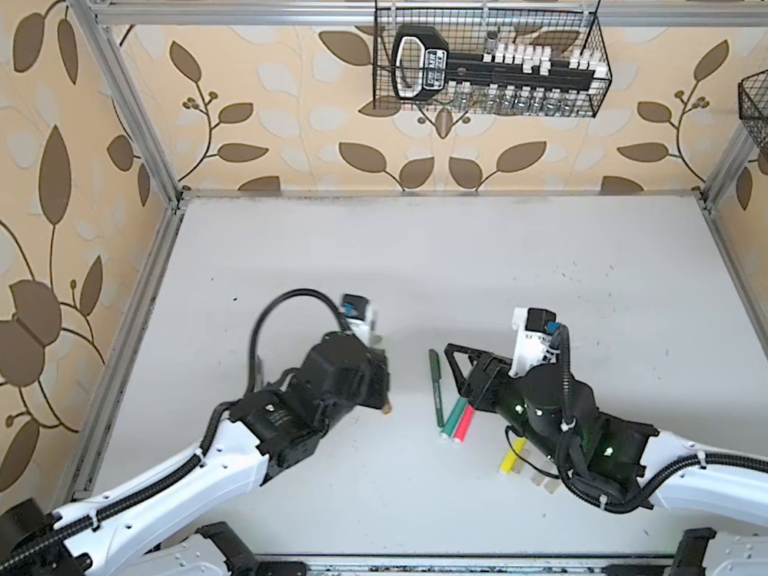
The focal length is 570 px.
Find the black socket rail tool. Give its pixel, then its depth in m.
(509, 78), 0.844 m
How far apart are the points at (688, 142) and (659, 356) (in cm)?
46.1
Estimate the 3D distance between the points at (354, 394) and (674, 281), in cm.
73.2
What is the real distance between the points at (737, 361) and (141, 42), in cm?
118.3
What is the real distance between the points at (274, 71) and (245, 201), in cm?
31.8
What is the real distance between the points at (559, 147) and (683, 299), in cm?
38.6
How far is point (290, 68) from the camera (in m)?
1.027
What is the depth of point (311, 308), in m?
0.732
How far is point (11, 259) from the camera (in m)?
0.787
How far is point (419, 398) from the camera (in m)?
0.933
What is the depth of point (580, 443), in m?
0.591
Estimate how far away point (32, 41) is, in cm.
82.2
